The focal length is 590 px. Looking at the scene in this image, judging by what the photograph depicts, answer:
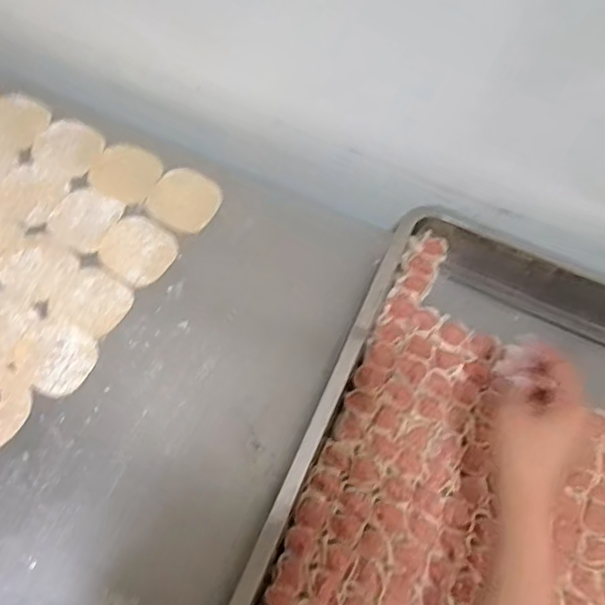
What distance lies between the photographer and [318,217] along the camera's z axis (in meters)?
0.73

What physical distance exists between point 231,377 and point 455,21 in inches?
16.06

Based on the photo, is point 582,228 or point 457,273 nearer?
point 582,228

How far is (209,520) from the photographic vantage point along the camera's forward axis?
0.53 meters

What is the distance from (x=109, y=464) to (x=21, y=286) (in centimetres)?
22.0

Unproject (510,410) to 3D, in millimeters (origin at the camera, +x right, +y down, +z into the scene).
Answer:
(144, 81, 460)

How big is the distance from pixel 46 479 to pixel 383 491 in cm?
31.4

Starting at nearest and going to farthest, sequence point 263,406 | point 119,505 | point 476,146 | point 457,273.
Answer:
1. point 119,505
2. point 263,406
3. point 476,146
4. point 457,273

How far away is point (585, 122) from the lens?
0.63 m

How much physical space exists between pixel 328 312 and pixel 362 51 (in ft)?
0.92

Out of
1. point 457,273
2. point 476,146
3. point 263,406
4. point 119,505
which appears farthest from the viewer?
point 457,273

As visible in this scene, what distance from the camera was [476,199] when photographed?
0.70m

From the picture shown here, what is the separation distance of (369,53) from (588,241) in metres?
0.31

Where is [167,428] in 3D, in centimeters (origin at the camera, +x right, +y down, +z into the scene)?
(-13.5, 12.6, 56.2)

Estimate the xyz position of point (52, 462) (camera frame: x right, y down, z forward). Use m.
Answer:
(-0.240, 0.154, 0.523)

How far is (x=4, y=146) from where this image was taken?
67.4 centimetres

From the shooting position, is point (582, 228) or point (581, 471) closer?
point (581, 471)

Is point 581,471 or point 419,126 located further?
point 419,126

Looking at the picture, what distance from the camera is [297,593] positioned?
1.620ft

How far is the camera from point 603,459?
0.61m

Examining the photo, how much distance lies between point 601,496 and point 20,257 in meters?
0.62

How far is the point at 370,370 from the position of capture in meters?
0.61

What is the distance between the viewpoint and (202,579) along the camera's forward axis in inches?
19.97
